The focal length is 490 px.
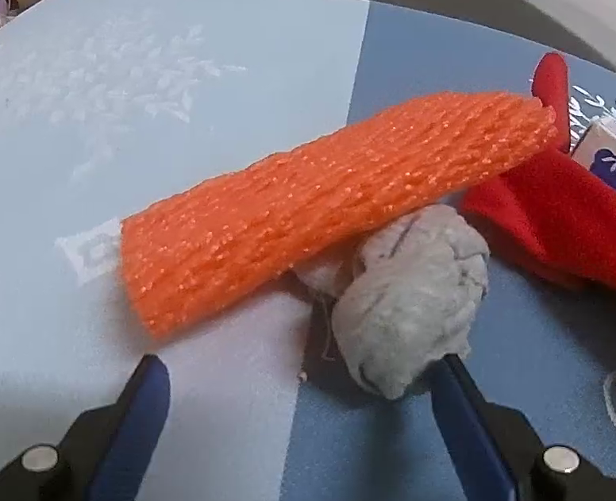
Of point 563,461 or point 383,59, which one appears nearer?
point 563,461

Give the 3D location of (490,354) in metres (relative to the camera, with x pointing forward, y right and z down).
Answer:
(0.148, 0.059, 0.034)

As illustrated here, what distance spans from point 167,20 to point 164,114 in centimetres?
12.0

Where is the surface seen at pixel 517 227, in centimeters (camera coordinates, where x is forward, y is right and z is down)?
(16.3, 7.5, -0.8)

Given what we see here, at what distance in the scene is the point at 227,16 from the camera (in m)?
0.299

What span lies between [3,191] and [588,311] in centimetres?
23.9

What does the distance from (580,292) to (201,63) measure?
0.222 metres

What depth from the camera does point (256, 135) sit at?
21.1cm

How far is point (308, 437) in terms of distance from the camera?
0.125 m

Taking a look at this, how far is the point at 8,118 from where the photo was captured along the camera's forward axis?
20.7cm

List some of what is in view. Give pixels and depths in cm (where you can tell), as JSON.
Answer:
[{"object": "red cloth", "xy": [600, 240], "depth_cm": 14.5}, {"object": "grey crumpled wad", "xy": [410, 312], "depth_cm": 11.5}, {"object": "orange foam net sleeve", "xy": [330, 193]}]

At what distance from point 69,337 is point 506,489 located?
0.414 feet

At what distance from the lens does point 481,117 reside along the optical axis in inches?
5.66

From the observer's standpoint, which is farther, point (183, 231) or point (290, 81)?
point (290, 81)

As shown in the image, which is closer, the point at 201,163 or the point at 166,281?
the point at 166,281

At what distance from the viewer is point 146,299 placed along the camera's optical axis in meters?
0.115

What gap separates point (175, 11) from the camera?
0.302m

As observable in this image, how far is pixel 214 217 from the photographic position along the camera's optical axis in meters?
0.128
